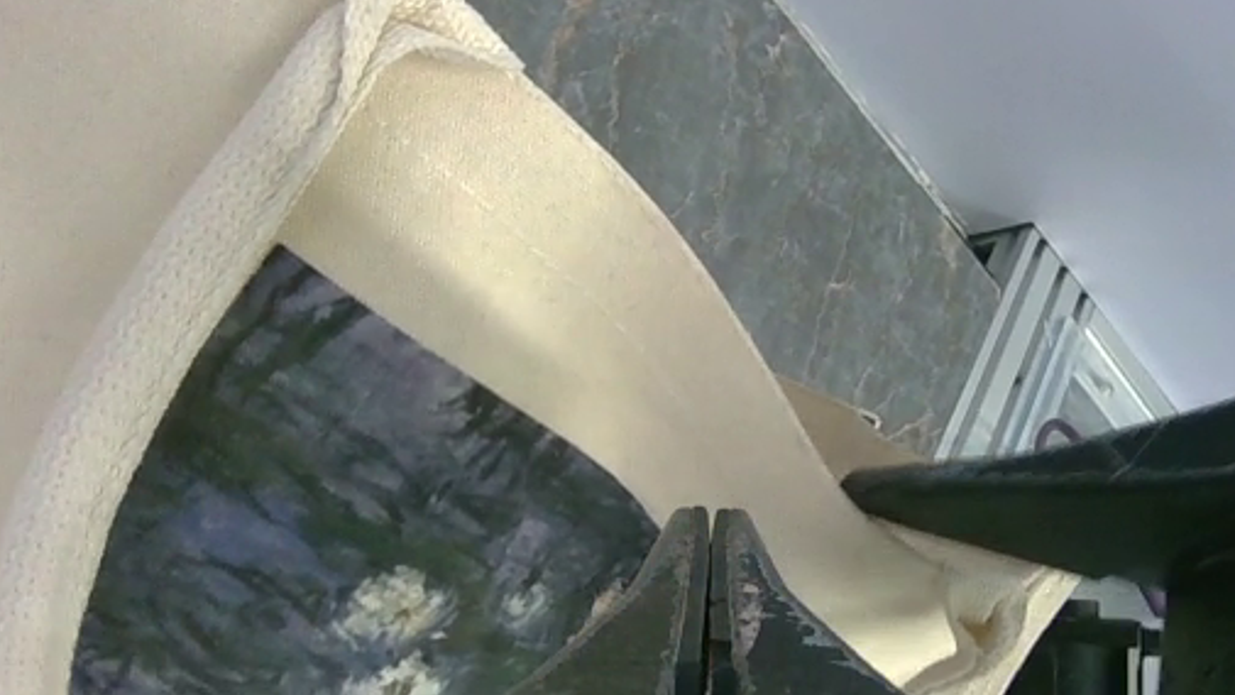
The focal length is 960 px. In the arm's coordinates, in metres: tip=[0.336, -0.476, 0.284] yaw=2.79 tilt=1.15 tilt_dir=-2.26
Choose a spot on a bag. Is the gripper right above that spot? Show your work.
Bag: pixel (196, 72)
Spot straight below the gripper: (463, 531)
Error right in the picture ≈ -0.067 m
Error up in the picture ≈ 0.087 m
Picture right, in the arm's axes = (cos(yaw), sin(yaw)) = (cos(2.79), sin(2.79)) = (-0.939, 0.344)
Picture up, in the arm's axes = (-sin(yaw), cos(yaw)) = (-0.344, -0.939)
Move = error right × picture right + error up × picture up = -0.067 × (-0.939, 0.344) + 0.087 × (-0.344, -0.939) = (0.033, -0.105) m
Goal = tip + move = (0.336, -0.476) + (0.033, -0.105) = (0.369, -0.581) m
Length of the move = √(0.033² + (-0.105)²) = 0.110 m
Lined up (within 0.02 m)? 0.110 ≥ 0.02, so no
